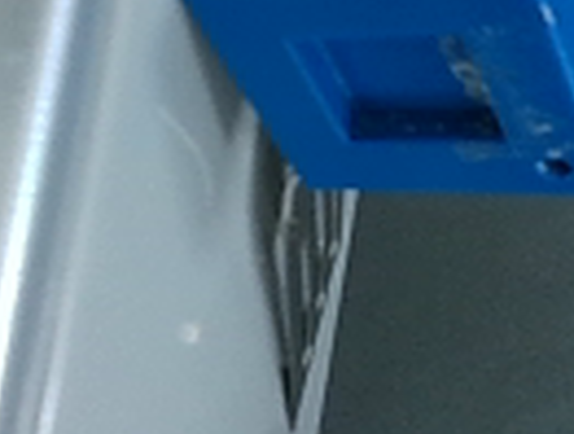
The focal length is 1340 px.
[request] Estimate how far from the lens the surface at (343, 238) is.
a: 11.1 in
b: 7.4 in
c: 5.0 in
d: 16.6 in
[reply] a: 11.1 in
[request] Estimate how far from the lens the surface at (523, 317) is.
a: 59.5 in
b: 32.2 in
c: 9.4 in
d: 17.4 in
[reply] d: 17.4 in
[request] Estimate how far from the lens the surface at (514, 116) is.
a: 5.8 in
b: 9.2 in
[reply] a: 5.8 in
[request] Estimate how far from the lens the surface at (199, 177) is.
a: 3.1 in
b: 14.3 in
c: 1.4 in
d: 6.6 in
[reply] d: 6.6 in
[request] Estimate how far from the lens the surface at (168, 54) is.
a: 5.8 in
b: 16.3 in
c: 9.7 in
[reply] a: 5.8 in
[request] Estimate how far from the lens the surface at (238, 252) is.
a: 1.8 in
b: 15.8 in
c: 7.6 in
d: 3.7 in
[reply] c: 7.6 in
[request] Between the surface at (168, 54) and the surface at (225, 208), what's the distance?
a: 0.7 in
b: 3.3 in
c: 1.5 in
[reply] c: 1.5 in
